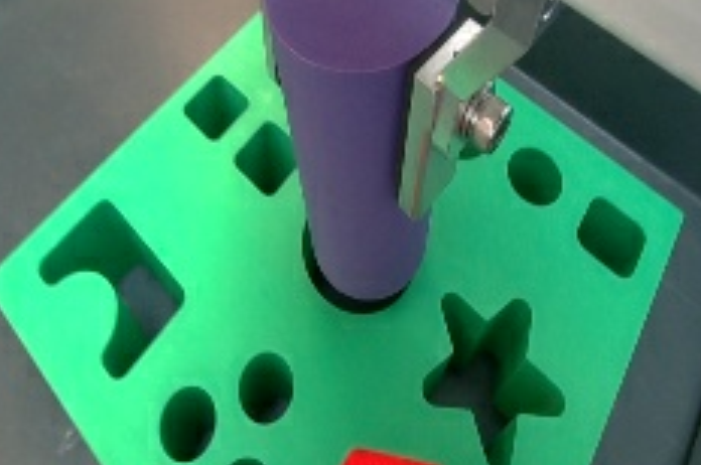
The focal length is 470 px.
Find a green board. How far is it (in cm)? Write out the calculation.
Position in the image: (222, 294)
Edge pixels: (46, 223), (599, 433)
Size in pixels = sqrt((599 - 46)^2 + (433 - 223)^2) = 592 px
Actual size: about 24.8 cm
Distance = focal length * actual size / size in pixels = 470 * 24.8 / 592 = 19.7 cm
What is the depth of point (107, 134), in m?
0.303
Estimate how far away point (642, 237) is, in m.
0.220
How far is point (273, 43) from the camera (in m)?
0.123
